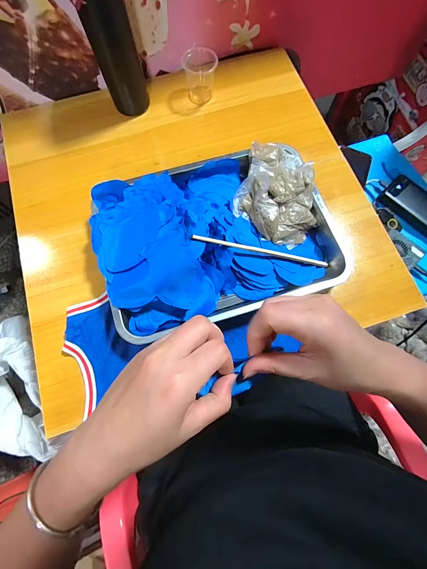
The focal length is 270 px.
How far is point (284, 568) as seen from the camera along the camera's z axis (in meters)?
0.181

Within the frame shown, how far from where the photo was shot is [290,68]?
1.984ft

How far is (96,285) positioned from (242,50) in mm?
644

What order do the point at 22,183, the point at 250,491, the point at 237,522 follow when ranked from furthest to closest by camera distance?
1. the point at 22,183
2. the point at 250,491
3. the point at 237,522

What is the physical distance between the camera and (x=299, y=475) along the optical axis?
23.7 centimetres

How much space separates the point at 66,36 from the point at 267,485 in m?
0.753

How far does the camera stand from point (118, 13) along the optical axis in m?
0.416

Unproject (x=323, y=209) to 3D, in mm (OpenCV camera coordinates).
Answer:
(179, -121, 431)

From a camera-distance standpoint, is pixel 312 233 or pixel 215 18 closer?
pixel 312 233

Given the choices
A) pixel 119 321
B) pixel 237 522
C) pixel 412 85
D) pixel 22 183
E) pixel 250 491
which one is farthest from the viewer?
pixel 412 85

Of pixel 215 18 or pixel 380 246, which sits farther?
pixel 215 18

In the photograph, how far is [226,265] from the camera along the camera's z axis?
1.299 feet

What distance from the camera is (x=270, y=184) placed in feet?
1.372

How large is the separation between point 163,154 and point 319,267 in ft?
1.184

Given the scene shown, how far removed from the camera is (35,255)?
1.447 ft

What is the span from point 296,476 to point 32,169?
2.060 ft

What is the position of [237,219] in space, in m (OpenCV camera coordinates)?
(0.038, -0.104, 0.422)

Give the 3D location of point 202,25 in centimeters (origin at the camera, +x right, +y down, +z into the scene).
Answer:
(-2.2, -53.8, 55.2)

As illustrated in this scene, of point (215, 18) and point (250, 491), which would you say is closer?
point (250, 491)

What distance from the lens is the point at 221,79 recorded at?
1.950 ft

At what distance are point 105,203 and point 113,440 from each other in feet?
1.195

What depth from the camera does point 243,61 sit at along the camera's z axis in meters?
0.632

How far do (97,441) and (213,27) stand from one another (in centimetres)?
75.8
